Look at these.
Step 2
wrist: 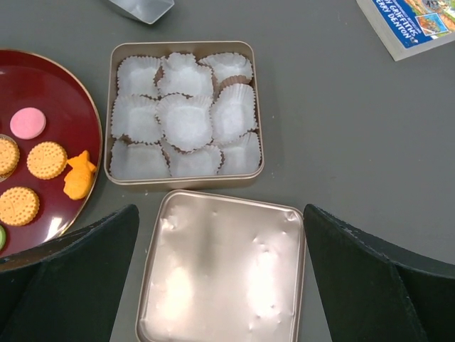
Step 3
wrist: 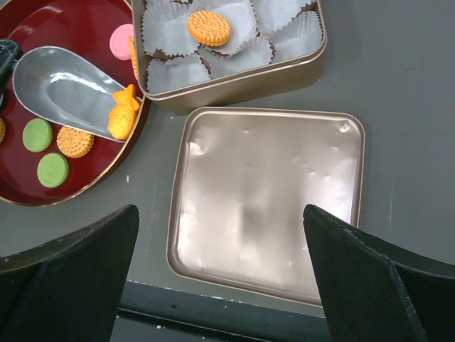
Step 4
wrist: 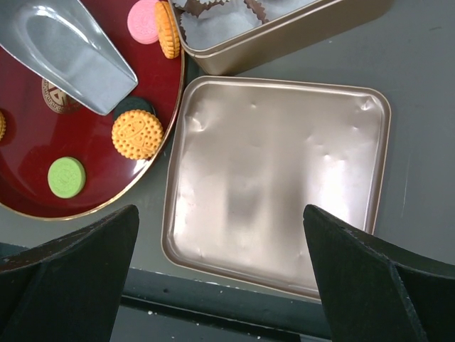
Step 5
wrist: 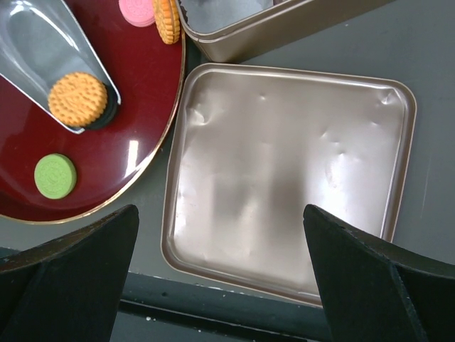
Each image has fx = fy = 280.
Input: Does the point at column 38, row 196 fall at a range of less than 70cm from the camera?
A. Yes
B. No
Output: A. Yes
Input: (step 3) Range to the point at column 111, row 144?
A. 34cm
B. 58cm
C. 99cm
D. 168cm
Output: A. 34cm
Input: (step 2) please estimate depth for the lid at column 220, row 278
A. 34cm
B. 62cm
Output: A. 34cm
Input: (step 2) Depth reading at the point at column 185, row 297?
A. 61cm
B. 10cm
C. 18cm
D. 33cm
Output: D. 33cm
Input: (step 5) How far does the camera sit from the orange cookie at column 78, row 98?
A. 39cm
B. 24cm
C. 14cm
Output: B. 24cm
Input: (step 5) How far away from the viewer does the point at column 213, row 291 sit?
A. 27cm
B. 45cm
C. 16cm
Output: A. 27cm
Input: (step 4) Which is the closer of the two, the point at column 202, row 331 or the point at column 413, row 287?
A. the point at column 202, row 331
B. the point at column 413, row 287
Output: B. the point at column 413, row 287
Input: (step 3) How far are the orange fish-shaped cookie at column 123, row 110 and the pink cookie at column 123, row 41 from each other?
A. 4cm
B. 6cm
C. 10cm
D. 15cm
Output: C. 10cm
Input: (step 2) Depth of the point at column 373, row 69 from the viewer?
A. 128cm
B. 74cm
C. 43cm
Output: C. 43cm
